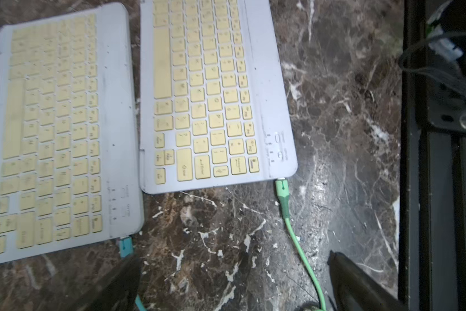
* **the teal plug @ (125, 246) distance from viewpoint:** 17 cm
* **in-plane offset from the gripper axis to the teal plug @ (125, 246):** 10 cm to the left / 5 cm down
